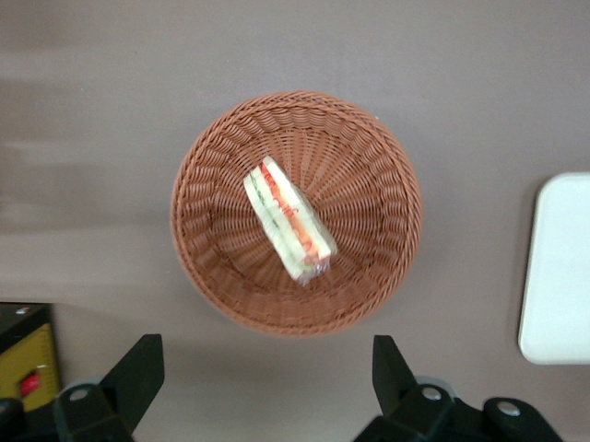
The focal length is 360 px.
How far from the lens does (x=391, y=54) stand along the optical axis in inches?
16.71

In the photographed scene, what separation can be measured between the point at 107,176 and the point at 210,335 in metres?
0.26

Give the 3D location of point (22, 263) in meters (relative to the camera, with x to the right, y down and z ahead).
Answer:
(-0.379, 0.052, 0.489)

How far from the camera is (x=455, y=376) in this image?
519 mm

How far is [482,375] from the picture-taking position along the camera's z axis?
1.702 feet

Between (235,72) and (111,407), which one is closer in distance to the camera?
(111,407)

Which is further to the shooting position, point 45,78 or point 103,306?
point 103,306

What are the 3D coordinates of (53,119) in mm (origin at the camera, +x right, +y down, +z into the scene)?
(-307, -134, 447)

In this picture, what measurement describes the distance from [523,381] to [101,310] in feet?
2.03

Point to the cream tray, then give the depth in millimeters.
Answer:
(557, 267), 479 millimeters

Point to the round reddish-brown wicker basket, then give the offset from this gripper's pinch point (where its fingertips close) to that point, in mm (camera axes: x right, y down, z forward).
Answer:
[198, 230], offset (-111, -46, 282)

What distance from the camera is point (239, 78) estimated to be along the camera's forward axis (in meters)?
0.43

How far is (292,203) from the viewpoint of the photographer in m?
0.38

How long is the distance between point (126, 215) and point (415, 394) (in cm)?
45.6

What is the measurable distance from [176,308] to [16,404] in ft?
1.27

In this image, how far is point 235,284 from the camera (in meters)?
0.47

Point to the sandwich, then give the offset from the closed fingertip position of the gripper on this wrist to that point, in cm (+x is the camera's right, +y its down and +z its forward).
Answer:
(288, 232), offset (0.3, -4.6, 20.2)

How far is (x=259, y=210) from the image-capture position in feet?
1.30

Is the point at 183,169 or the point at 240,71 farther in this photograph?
the point at 240,71

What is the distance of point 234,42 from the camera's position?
0.42 meters
